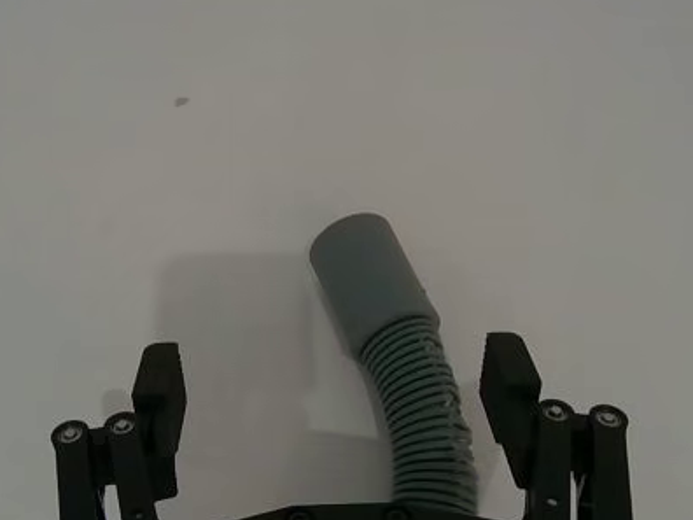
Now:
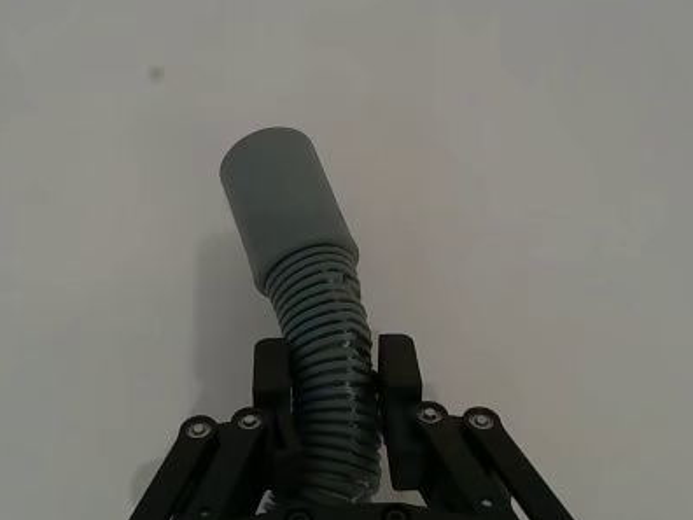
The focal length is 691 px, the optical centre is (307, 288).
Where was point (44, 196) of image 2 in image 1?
[104, 245]
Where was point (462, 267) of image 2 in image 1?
[469, 344]
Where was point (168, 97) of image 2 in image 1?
[221, 168]
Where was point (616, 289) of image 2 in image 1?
[599, 376]
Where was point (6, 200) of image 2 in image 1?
[69, 244]
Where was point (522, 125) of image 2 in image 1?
[526, 226]
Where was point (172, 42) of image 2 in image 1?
[226, 120]
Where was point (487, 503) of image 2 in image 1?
on the gripper
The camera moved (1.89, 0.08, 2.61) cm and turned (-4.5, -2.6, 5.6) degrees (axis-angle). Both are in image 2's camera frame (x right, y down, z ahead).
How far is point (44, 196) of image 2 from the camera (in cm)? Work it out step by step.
Same point in image 1: (104, 245)
Lens distortion: small
Corrected for the turn = (104, 245) rotated by (4.5, 2.6, -5.6) degrees = (131, 210)
Disparity in x = 131 − 44 = 87 px
Pixels from centre = 131 − 307 = -176 px
Depth = (focal length × move right − pixels from centre × move ahead) ÷ disparity = (691 × 1.89 − (-176) × 2.61) ÷ 87 = (1305.99 − (-459.36)) ÷ 87 = 1765.35 ÷ 87 = 20.3 cm
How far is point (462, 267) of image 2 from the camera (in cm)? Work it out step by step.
Same point in image 1: (469, 344)
Lens distortion: small
Corrected for the turn = (469, 344) rotated by (4.5, 2.6, -5.6) degrees = (504, 272)
Disparity in x = 504 − 462 = 42 px
Pixels from centre = 504 − 307 = 197 px
Depth = (focal length × move right − pixels from centre × move ahead) ÷ disparity = (691 × 1.89 − 197 × 2.61) ÷ 42 = (1305.99 − 514.17) ÷ 42 = 791.82 ÷ 42 = 18.9 cm
